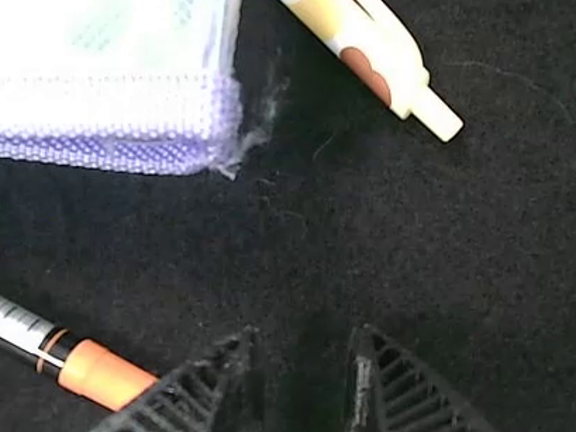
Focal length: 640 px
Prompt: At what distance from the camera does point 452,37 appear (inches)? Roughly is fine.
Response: 6 inches

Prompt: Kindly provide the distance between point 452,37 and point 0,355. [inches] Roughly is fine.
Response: 5 inches

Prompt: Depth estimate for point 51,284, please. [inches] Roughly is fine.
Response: 6 inches

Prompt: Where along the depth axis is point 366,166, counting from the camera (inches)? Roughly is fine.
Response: 6 inches

